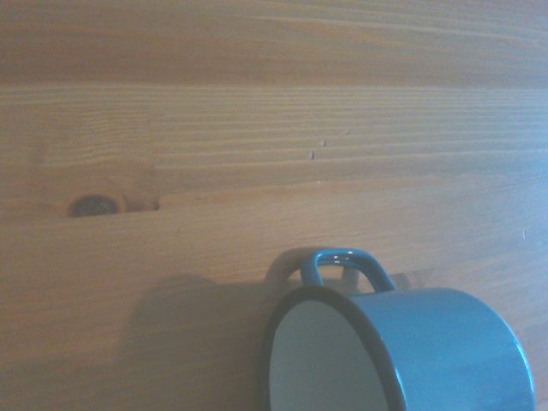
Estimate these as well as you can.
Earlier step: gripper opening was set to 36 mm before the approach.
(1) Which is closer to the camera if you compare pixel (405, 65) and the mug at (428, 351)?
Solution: mug at (428, 351)
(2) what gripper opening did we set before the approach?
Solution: 36 mm
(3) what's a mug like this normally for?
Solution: It's normally used for drinking things like coffee or tea.
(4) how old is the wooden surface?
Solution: Can't tell the wood's age from a photo.
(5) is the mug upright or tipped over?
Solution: It's tipped over, lying on its side.
